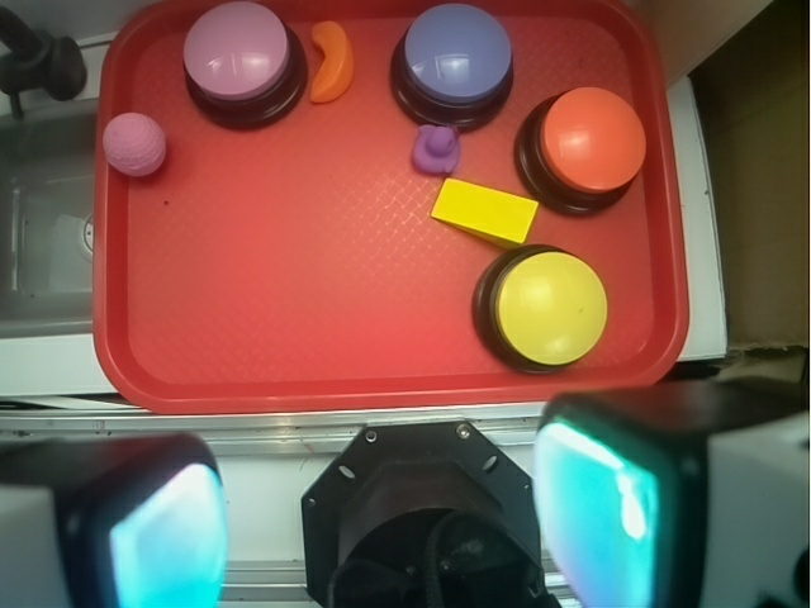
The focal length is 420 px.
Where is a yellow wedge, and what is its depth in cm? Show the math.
Pixel: (485, 210)
Endpoints: (436, 199), (531, 225)
Size in the image = sqrt((531 - 436)^2 + (225 - 199)^2) = 98 px
Actual size ≈ 6.6 cm
Depth = focal length * actual size / size in the image = 420 * 6.6 / 98 = 28.3 cm
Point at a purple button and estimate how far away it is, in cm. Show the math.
Pixel: (455, 52)
Endpoints: (397, 53), (511, 76)
Size in the image = sqrt((511 - 397)^2 + (76 - 53)^2) = 116 px
Actual size ≈ 7.7 cm
Depth = focal length * actual size / size in the image = 420 * 7.7 / 116 = 27.9 cm
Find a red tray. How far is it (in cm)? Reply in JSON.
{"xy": [379, 367], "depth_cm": 28.6}
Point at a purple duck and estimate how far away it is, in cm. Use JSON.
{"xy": [436, 147], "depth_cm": 27.1}
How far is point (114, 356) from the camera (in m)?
0.275
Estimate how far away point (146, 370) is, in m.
0.284
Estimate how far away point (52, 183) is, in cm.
29.5
